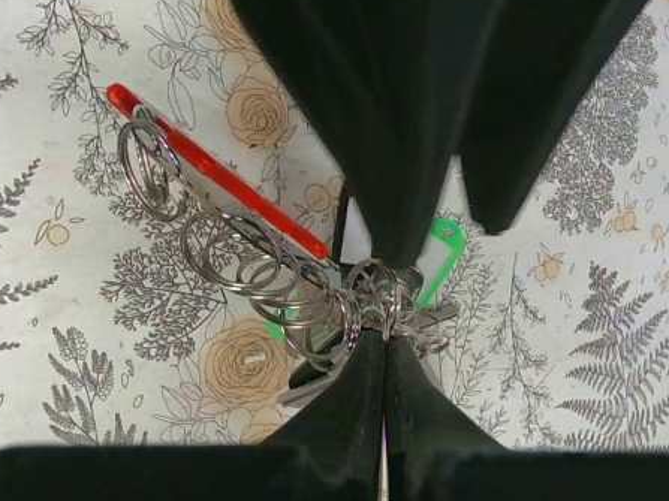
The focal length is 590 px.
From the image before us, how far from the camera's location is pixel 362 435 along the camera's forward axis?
0.266 feet

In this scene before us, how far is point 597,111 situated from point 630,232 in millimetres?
71

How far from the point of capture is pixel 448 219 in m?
0.278

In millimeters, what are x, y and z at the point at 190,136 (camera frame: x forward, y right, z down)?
(237, -56, -44)

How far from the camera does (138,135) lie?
0.227 m

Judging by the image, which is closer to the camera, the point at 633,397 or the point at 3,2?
the point at 3,2

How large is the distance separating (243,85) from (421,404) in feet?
0.597

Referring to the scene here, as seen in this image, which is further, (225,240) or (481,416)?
(481,416)

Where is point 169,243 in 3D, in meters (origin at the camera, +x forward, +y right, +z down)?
(0.238, -0.064, -0.003)

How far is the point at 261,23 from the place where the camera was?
0.131 metres

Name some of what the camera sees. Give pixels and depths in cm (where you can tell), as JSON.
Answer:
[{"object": "green oblong plastic tag", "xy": [439, 256], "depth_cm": 27.4}, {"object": "keyring", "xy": [256, 272]}]

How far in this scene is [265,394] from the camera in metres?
0.256

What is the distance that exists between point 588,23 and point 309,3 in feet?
0.184

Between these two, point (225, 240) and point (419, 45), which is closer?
point (419, 45)

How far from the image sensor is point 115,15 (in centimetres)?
22.5

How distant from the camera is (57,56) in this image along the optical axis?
0.723ft

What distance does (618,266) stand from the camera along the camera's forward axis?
0.317 meters

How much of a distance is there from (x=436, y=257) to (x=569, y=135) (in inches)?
3.99
